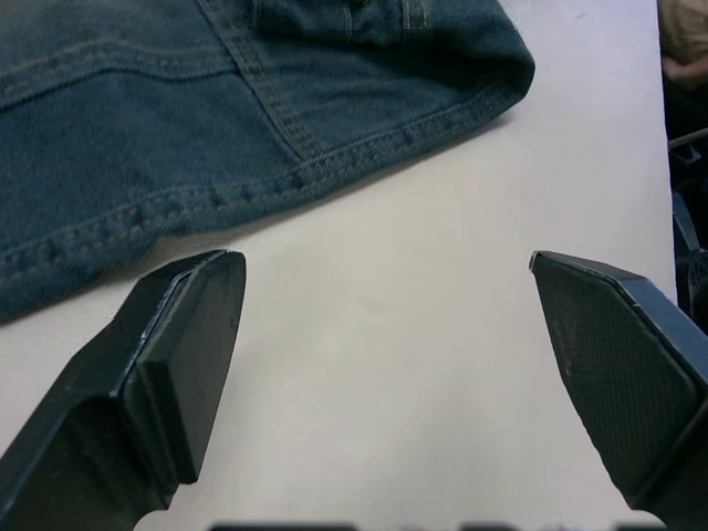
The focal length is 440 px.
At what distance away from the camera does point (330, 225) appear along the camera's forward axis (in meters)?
0.19

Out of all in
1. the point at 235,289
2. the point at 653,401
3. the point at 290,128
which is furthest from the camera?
the point at 290,128

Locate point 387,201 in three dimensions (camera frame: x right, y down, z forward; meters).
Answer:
(0.016, -0.029, 0.201)

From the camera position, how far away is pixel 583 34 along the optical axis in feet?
0.99

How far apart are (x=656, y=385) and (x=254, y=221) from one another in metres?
0.15

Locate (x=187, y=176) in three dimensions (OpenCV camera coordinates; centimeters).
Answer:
(-5.8, -3.1, 15.2)

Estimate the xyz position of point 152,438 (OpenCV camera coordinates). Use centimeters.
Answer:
(-2.8, 2.4, 6.0)

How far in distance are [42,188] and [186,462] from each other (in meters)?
0.11

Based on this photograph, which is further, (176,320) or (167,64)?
(167,64)

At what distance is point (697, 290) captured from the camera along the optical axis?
0.756 feet

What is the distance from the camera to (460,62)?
220 millimetres

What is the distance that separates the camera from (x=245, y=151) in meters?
0.17

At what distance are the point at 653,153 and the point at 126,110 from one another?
0.953ft

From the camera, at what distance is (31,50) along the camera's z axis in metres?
0.14

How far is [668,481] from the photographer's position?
62 millimetres

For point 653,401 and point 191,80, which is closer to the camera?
point 653,401

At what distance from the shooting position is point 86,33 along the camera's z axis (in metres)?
0.14

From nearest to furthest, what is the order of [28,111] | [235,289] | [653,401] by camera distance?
[653,401] → [235,289] → [28,111]

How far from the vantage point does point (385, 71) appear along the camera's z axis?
0.21 metres

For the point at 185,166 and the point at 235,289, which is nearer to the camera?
the point at 235,289

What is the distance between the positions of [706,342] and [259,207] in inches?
5.49

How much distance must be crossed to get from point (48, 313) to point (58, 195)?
3.6 centimetres
